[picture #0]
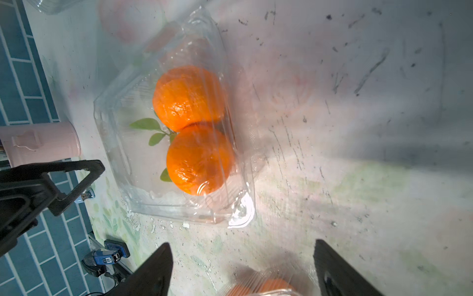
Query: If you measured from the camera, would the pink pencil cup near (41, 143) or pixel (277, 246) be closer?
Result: Pixel (277, 246) sits closer.
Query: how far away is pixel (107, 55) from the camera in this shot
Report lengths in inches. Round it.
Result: I'd say 11 inches.
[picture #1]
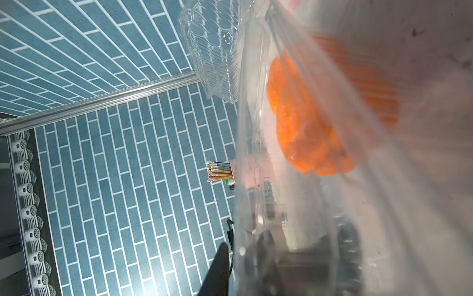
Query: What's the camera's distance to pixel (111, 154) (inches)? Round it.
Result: About 25 inches.
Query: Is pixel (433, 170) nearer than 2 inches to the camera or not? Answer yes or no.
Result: no
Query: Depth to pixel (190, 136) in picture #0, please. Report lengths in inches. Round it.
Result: It's roughly 6 inches from the lens.
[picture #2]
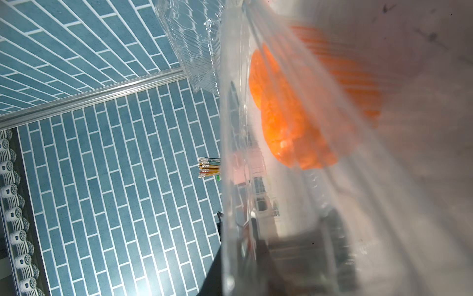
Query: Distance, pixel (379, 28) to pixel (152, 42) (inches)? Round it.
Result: About 23 inches apart.
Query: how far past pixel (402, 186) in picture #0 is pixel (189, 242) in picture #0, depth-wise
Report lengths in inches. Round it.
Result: Pixel (189, 242) in picture #0 sits 6 inches further back.
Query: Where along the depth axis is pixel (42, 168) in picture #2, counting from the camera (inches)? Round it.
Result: I'd estimate 24 inches.
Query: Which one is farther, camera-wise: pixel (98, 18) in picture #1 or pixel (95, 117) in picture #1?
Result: The more distant is pixel (95, 117) in picture #1.
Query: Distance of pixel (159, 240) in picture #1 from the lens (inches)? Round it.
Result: Pixel (159, 240) in picture #1 sits about 24 inches away.
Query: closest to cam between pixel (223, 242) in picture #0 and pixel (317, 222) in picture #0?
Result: Pixel (317, 222) in picture #0 is in front.
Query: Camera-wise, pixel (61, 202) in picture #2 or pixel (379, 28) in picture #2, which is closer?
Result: Pixel (379, 28) in picture #2 is closest.
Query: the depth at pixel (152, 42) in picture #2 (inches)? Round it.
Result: Close to 19 inches.
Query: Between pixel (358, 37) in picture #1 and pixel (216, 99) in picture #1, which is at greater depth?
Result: Pixel (216, 99) in picture #1 is farther.
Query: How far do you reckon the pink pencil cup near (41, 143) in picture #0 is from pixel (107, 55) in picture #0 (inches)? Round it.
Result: Roughly 11 inches.
